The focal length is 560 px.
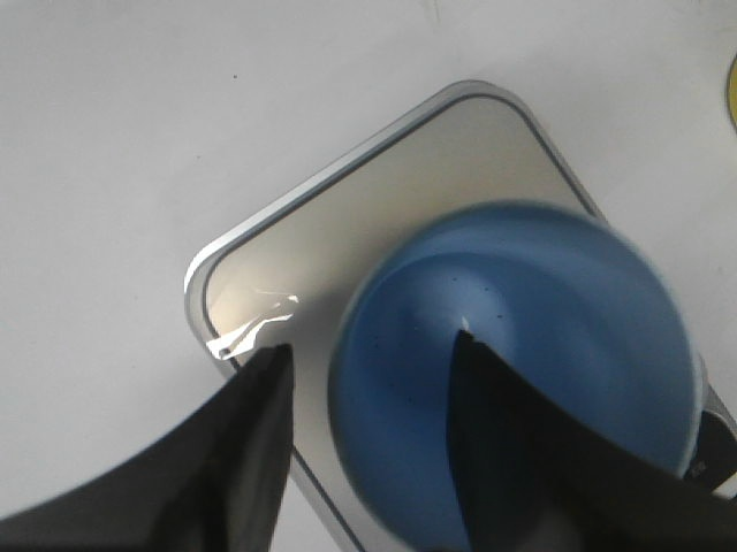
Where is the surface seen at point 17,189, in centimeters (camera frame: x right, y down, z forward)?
(-13.8, -2.4, 22.3)

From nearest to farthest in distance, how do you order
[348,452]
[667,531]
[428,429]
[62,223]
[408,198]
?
[667,531]
[348,452]
[428,429]
[408,198]
[62,223]

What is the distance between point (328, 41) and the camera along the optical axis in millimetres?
232

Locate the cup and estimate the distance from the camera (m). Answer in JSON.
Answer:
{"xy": [553, 299], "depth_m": 0.154}

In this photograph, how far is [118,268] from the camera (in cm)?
22.4

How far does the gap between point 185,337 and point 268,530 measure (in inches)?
5.20

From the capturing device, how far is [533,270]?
0.511ft

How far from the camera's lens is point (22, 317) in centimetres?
22.0

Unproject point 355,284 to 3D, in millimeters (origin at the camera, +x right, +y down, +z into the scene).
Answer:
(-5, 12, 197)

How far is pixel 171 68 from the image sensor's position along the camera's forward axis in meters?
0.23

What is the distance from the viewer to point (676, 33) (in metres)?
0.24

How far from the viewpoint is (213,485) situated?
73 millimetres

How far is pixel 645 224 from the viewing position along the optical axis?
23.1 cm

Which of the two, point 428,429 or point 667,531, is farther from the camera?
point 428,429

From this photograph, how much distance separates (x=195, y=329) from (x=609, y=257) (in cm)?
15.8

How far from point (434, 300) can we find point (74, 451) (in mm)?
152

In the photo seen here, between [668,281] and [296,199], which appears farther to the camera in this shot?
[668,281]

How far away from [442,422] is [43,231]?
169 mm

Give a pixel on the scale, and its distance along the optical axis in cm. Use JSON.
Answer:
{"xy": [347, 219], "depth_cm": 19.8}
